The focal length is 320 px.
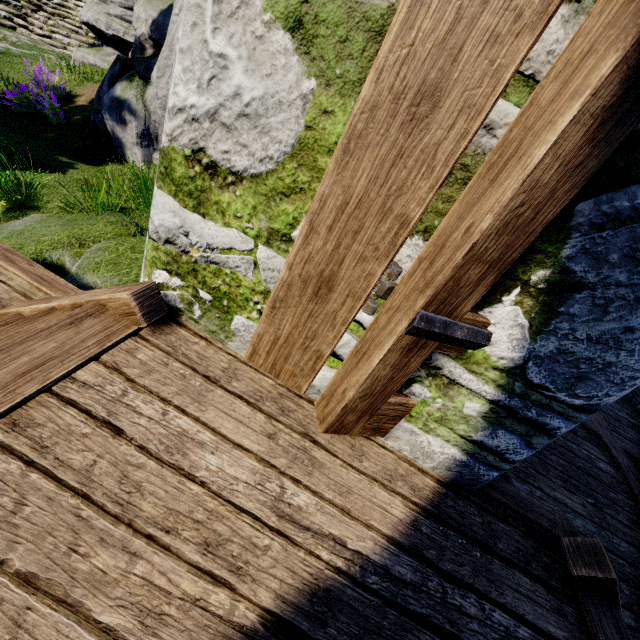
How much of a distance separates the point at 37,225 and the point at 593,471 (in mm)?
7364

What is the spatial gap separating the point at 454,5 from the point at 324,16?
409mm

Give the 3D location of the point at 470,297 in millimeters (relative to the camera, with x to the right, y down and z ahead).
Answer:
(578, -86, 1229)

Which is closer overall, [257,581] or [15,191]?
[257,581]

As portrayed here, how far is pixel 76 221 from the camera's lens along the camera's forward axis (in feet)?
13.7

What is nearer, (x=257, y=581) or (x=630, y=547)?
(x=257, y=581)

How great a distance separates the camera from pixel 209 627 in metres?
0.99

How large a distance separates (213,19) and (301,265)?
3.12 feet

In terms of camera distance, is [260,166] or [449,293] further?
[260,166]

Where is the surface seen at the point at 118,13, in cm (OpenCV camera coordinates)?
(-519, -789, 823)

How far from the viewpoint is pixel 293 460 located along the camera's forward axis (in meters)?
1.53

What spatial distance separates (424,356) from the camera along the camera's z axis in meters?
1.42

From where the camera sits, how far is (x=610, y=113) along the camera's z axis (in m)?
0.86

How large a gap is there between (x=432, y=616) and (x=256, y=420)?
108cm

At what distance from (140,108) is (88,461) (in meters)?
7.03

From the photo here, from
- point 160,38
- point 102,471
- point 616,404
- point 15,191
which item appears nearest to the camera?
point 102,471

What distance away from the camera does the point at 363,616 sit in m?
1.18

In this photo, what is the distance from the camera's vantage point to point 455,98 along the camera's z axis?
3.46 ft

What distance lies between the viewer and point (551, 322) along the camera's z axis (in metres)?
1.30

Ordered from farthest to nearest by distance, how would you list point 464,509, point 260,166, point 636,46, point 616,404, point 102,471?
point 616,404
point 464,509
point 260,166
point 102,471
point 636,46

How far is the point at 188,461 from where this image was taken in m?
1.32

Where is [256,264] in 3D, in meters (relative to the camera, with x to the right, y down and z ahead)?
(-0.31, -0.27, 1.58)

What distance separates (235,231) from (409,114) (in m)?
0.88
